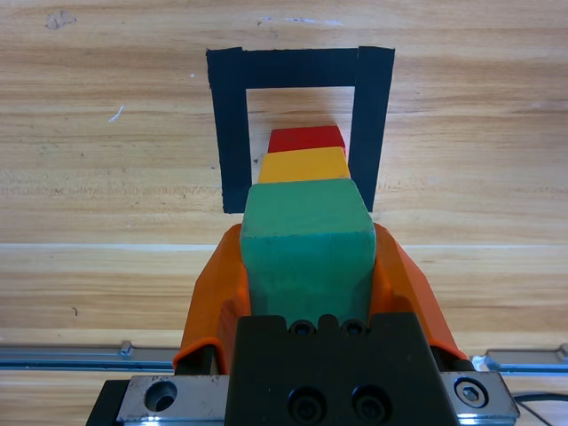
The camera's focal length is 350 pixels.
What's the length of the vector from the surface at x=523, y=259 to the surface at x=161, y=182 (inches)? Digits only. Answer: 10.5
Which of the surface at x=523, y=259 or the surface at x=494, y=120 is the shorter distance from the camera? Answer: surface at x=494, y=120
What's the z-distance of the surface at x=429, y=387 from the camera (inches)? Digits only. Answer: 2.5
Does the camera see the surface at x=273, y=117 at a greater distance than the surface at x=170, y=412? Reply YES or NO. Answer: YES
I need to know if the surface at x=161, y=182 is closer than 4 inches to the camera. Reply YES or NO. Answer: NO
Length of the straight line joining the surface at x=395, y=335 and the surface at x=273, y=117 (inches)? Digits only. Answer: 6.3
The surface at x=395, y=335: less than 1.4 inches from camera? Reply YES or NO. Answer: NO
